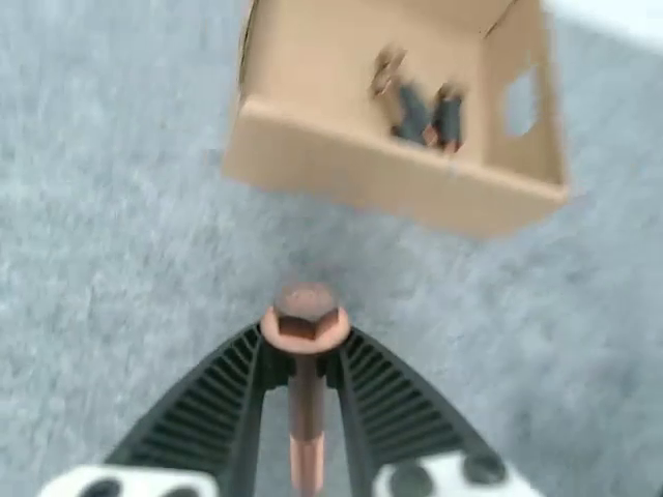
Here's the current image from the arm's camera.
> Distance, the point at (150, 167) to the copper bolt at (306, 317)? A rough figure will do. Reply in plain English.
Looks like 18 centimetres.
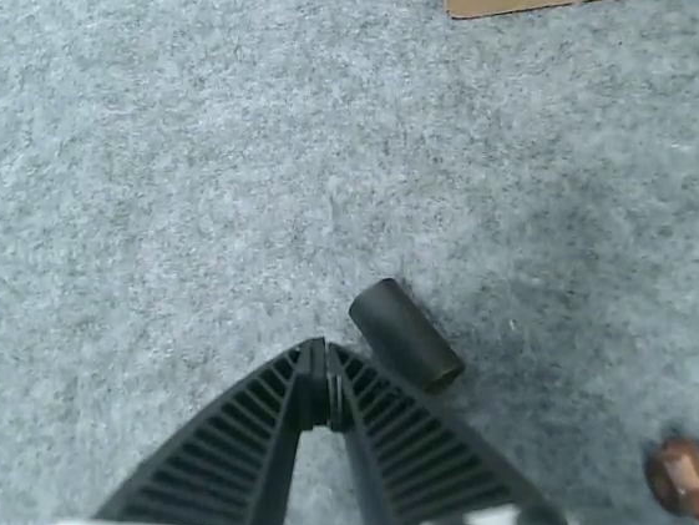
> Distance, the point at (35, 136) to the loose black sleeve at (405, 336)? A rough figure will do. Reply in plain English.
Looks like 18 centimetres.
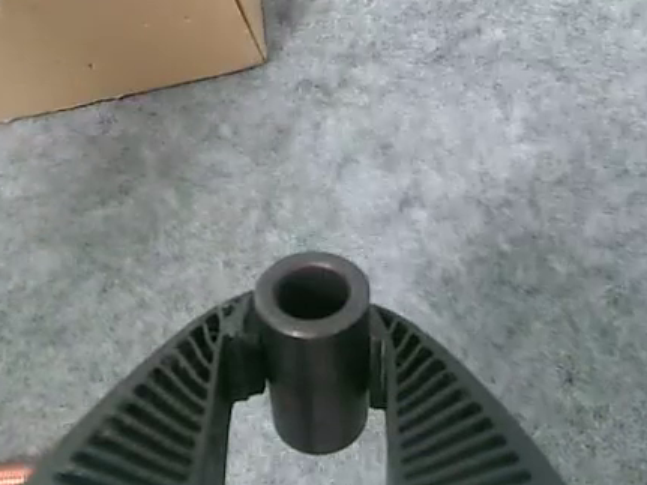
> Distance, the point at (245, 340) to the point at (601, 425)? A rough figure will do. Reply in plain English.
Looks like 14 centimetres.
